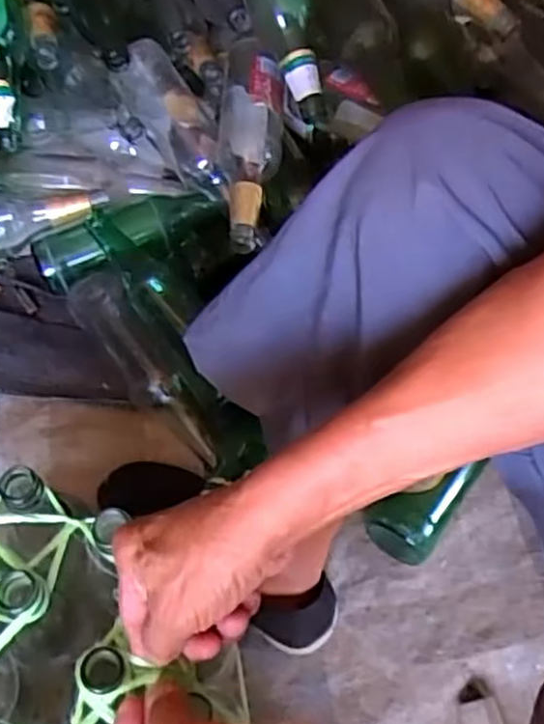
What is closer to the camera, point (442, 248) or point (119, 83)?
point (442, 248)

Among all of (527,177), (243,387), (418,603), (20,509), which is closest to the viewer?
(527,177)

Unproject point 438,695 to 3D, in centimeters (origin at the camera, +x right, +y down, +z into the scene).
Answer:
(15.0, 30.1, 66.0)

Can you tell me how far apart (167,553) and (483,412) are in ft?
0.566

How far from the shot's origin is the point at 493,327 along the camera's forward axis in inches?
12.65

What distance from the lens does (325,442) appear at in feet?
1.156

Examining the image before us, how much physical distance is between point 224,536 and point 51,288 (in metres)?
0.542

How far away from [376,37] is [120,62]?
0.872 ft

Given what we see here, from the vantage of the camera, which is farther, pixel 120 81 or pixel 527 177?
pixel 120 81

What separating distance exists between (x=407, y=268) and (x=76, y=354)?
0.522 metres

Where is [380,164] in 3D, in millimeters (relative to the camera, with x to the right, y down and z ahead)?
(56, -102, 370)

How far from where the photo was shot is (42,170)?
0.834m

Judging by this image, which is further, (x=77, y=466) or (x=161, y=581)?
(x=77, y=466)

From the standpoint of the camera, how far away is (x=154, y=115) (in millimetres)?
838

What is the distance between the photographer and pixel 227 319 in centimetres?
50.9

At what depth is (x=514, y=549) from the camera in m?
0.737

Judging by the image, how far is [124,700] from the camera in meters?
0.409

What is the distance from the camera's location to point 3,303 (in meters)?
0.815

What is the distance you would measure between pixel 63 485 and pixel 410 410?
0.496 metres

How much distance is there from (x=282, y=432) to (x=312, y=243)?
6.15 inches

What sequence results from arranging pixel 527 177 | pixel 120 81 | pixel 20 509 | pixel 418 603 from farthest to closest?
pixel 120 81 > pixel 418 603 > pixel 20 509 > pixel 527 177

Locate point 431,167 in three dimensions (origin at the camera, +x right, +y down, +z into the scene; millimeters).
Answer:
(78, -95, 353)

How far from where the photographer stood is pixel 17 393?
0.771 m
